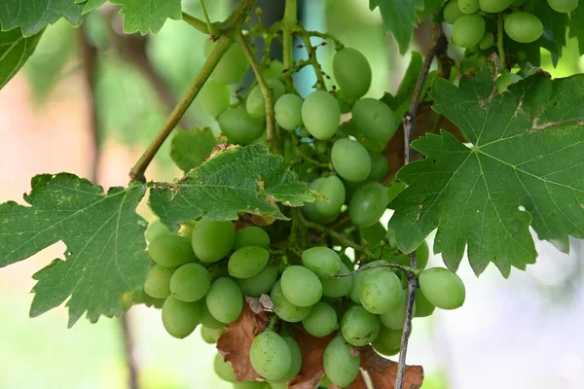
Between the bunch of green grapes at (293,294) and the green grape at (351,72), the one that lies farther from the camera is the green grape.
